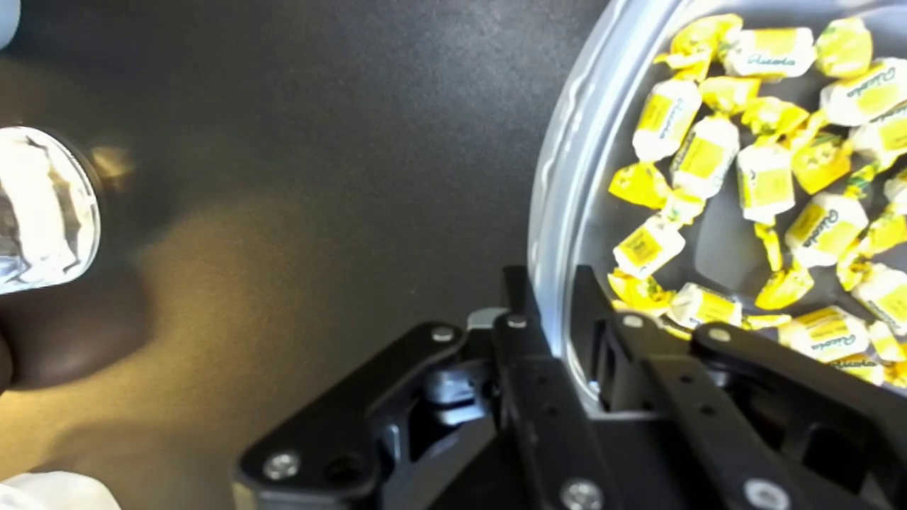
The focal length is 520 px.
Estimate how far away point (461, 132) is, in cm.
23.3
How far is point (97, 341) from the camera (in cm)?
33.9
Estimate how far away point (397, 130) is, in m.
0.24
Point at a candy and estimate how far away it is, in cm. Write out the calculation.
Pixel: (769, 54)
Opposite edges: (768, 29), (770, 79)
Size in pixels = √((770 - 768)² + (79 - 29)²) = 50 px
Physical size ≈ 1.5 cm
Distance = focal length × physical size / size in pixels = 520 × 1.5 / 50 = 15.6 cm
